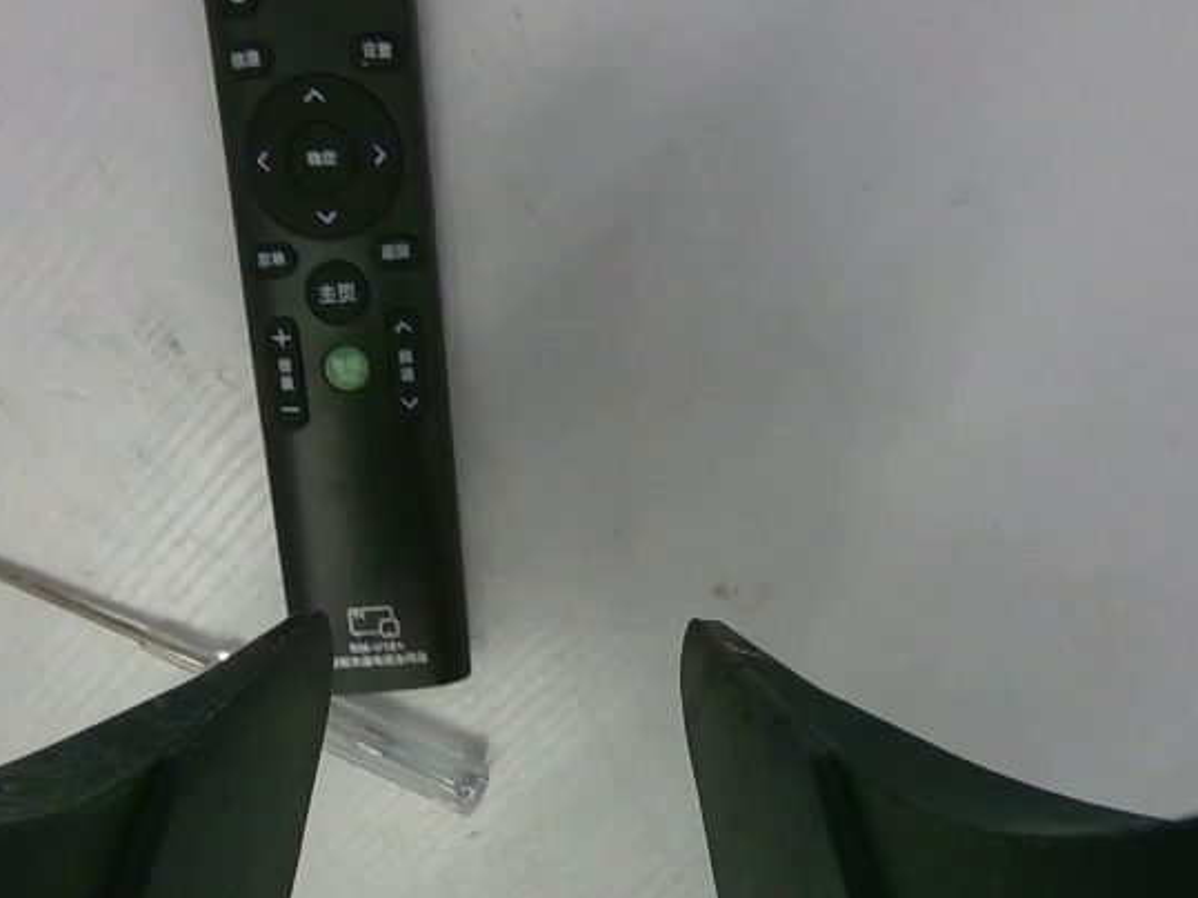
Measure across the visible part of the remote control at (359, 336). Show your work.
Real span ≈ 3.8 cm
Edge pixels: (254, 348), (441, 327)
Apparent span = √((441 − 254)² + (348 − 327)²) = 188 px
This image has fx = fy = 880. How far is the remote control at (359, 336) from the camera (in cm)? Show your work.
Distance from the camera = focal length × real span ÷ apparent span = 880 × 3.8 ÷ 188 = 17.8 cm
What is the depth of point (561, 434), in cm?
19.6
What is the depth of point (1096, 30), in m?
0.18
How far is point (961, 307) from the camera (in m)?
0.20
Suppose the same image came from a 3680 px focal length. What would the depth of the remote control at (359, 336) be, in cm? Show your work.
Distance from the camera = focal length × real span ÷ apparent span = 3680 × 3.8 ÷ 188 = 74.4 cm
